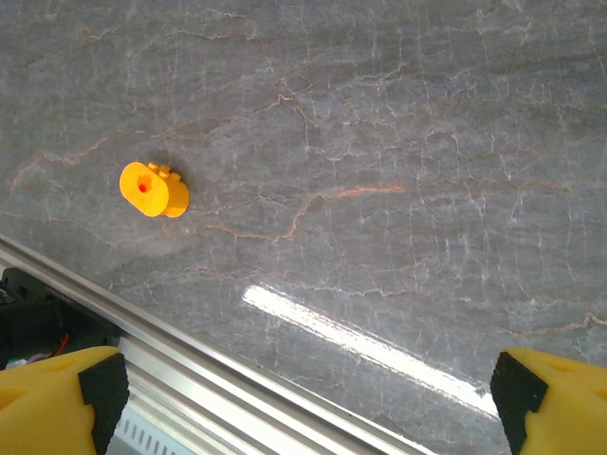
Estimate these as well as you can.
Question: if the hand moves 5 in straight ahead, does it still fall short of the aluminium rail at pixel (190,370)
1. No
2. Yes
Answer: 2

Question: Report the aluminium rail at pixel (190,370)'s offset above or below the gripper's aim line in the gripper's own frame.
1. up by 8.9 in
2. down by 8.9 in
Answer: 2

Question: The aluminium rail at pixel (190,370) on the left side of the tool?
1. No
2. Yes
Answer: 2

